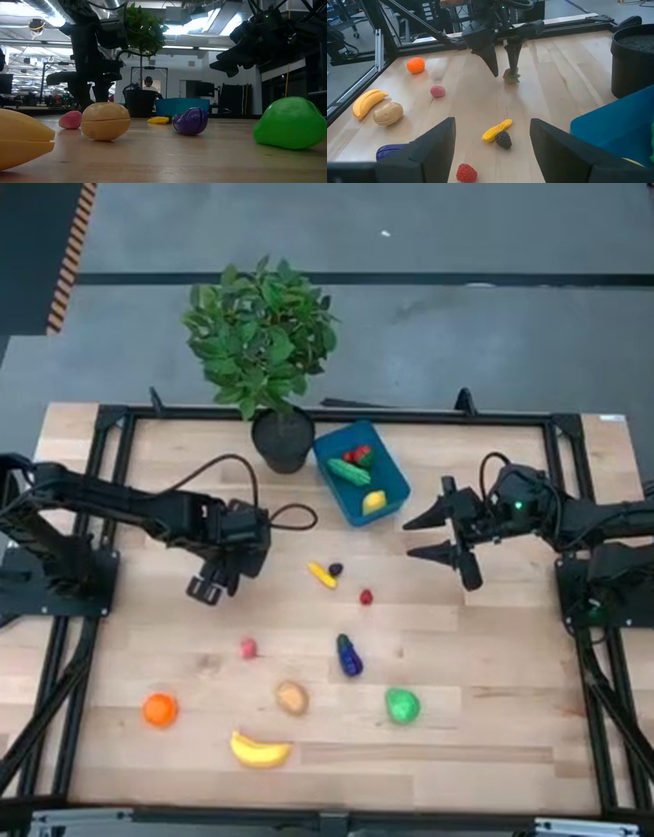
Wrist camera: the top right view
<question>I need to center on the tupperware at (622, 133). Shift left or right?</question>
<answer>right</answer>
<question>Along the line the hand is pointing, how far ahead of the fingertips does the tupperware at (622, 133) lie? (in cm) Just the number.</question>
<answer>12.9</answer>
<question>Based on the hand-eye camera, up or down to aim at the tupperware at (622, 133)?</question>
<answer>down</answer>
